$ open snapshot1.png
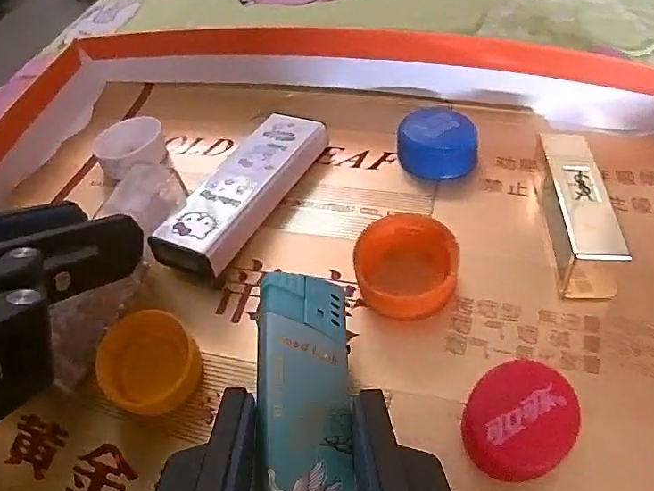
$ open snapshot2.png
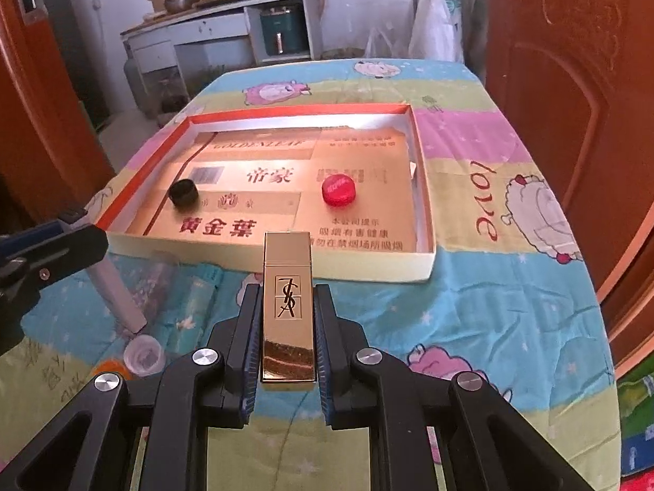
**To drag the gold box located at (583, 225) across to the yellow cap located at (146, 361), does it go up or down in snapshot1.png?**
down

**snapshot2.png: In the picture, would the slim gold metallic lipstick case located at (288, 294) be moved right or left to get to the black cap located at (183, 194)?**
left

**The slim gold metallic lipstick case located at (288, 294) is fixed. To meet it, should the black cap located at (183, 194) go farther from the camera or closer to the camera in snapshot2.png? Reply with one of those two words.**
closer

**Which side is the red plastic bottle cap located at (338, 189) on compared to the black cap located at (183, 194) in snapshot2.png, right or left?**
right

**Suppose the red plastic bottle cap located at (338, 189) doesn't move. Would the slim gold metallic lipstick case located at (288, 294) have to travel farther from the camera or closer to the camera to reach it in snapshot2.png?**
farther

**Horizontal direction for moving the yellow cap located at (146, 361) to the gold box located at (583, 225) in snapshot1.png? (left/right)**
right

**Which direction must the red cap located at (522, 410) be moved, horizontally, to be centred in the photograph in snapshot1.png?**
left

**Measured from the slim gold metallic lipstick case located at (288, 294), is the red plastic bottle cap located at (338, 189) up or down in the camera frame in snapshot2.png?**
up

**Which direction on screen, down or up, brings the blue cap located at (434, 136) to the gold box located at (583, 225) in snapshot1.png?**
down

